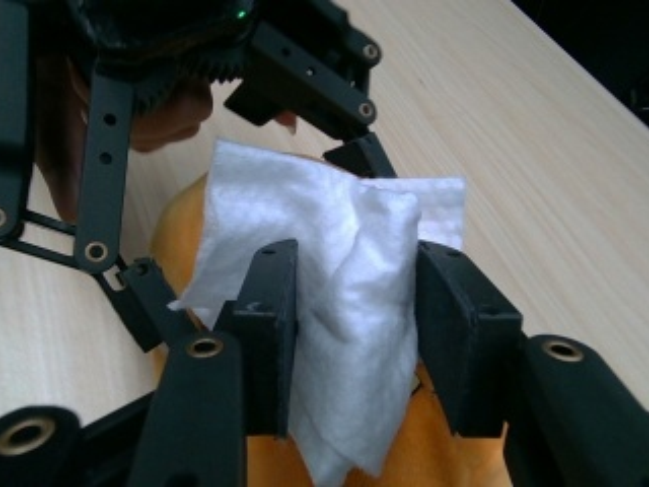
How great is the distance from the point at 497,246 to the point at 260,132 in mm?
177

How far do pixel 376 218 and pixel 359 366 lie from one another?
3.1cm

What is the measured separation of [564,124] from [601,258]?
0.16 m

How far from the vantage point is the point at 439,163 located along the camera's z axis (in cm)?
33.3

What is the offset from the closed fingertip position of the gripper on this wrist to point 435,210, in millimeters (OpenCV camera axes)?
(24, -16, 8)

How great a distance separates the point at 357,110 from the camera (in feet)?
0.48

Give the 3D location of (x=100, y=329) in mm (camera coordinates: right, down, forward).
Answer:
(-100, 38, 193)

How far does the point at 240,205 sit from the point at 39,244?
6.08 inches

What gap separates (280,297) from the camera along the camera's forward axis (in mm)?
72

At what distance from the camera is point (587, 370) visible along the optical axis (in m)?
0.06

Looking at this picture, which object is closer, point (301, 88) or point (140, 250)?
point (301, 88)

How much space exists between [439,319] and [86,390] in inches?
6.27

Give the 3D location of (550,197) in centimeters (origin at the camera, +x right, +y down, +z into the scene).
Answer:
(17.8, -3.6, 35.1)

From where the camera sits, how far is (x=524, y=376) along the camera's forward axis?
0.06 metres

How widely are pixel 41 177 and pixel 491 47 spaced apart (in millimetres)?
448

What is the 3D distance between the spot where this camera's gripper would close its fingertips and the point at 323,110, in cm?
6.5

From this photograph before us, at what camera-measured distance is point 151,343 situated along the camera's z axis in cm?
11.9

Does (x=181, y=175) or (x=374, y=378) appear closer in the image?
(x=374, y=378)

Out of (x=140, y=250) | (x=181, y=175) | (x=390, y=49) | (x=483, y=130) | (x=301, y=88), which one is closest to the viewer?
(x=301, y=88)

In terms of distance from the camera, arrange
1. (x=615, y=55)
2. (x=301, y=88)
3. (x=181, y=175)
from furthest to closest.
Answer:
(x=615, y=55)
(x=181, y=175)
(x=301, y=88)

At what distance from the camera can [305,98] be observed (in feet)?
0.48

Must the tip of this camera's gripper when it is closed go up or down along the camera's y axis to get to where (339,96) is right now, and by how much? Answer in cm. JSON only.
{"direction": "up", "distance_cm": 5.5}

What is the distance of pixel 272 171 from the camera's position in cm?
10.5

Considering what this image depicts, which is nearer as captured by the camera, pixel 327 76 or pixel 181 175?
pixel 327 76

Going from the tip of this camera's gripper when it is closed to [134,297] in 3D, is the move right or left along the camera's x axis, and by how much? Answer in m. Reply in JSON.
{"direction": "left", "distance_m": 0.055}

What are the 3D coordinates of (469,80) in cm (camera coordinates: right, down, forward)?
(13.7, -15.5, 42.0)

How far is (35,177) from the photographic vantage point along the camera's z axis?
0.739 feet
